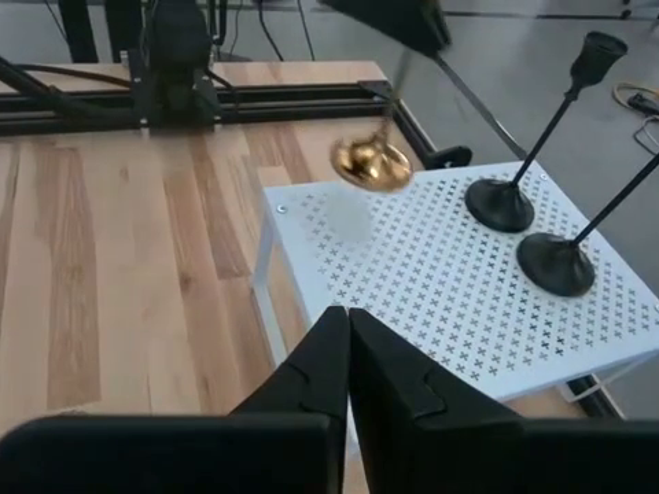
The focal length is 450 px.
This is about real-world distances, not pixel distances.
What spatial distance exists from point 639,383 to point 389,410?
190.2 cm

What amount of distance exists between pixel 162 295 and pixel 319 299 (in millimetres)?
229

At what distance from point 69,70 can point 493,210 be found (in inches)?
26.72

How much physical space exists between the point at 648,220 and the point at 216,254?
2346 millimetres

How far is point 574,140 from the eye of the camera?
2534 mm

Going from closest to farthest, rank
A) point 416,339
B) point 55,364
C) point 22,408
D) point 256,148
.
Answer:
1. point 416,339
2. point 22,408
3. point 55,364
4. point 256,148

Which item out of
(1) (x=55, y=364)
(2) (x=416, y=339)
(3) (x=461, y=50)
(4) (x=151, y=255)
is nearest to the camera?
(2) (x=416, y=339)

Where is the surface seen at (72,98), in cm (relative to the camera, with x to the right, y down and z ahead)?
(-35.7, -20.6, 60.0)

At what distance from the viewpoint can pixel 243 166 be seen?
645mm

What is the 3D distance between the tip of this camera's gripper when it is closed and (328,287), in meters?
0.242

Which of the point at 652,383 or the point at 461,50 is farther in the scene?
the point at 461,50

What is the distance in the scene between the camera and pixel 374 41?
9.358 feet

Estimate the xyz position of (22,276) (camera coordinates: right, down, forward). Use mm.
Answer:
(-333, 32, 466)

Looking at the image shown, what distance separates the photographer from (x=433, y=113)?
2447 mm

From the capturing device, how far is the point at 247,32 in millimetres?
2676

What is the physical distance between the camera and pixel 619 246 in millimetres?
2032

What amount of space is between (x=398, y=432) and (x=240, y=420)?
0.123ft

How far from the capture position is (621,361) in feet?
1.210

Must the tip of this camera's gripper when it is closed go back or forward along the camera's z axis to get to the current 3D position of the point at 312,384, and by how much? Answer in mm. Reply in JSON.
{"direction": "back", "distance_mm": 43}

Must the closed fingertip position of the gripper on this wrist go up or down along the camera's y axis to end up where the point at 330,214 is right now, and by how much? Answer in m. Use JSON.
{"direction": "up", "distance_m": 0.048}

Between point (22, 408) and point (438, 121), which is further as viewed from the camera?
point (438, 121)

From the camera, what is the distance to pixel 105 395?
40.8 centimetres

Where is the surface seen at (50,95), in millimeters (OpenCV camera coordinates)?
(-372, -202, 574)

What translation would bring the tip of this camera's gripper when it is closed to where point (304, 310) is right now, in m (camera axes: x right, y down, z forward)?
(-0.024, 0.029, 0.230)

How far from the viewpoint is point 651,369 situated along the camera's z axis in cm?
163.3

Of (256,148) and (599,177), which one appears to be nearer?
(256,148)

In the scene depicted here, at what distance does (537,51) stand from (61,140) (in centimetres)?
339.5
